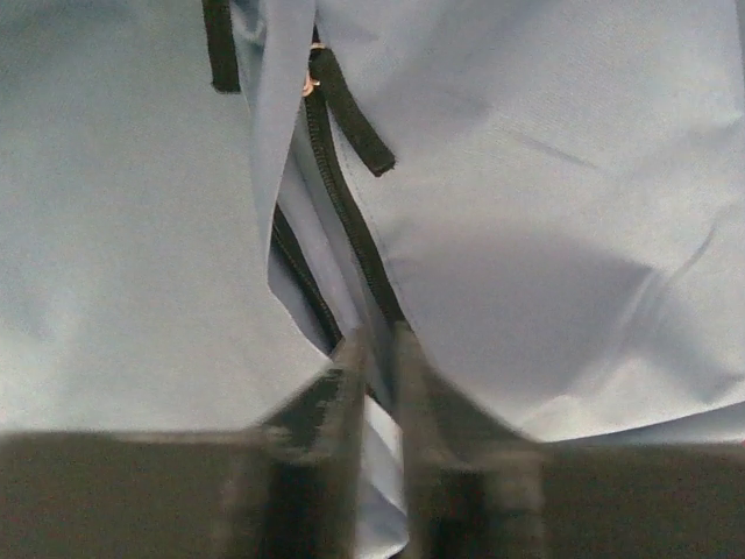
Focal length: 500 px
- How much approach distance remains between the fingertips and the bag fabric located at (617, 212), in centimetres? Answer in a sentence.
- The along-axis distance from the fingertips to the bag fabric located at (617, 212) works out to 7 cm.
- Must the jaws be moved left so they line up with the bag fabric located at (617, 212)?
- no
